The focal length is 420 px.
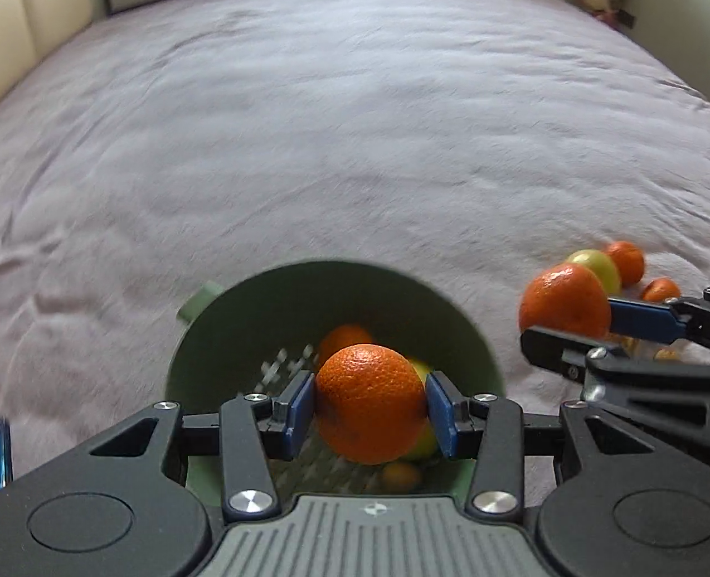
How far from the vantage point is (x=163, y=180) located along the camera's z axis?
0.469 metres

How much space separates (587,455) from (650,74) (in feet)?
3.795

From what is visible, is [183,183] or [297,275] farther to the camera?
[183,183]

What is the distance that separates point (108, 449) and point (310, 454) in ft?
0.722

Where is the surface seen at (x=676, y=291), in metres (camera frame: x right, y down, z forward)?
(0.303, 0.004, 0.307)

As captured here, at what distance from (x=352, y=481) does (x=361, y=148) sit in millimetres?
385

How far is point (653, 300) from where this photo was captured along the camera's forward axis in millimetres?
312

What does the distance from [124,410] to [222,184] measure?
0.907 feet

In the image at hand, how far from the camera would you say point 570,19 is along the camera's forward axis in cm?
99.5

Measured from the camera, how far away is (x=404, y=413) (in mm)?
134

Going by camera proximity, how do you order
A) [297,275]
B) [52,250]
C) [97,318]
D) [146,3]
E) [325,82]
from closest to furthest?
[297,275]
[97,318]
[52,250]
[325,82]
[146,3]

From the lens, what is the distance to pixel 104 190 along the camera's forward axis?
18.24 inches

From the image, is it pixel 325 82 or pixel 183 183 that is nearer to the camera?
pixel 183 183

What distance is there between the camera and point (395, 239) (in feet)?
1.304

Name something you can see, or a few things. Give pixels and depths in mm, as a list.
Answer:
- green basket (260, 322): 290 mm

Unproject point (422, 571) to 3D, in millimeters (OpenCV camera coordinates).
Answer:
(9, 38, 45)

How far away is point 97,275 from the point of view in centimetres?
37.6

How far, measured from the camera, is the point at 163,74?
0.700m
